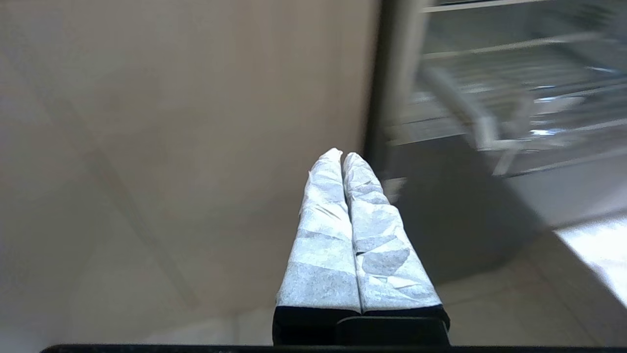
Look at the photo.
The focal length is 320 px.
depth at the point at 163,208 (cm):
73.2
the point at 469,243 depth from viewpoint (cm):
104.8
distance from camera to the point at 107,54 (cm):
47.6
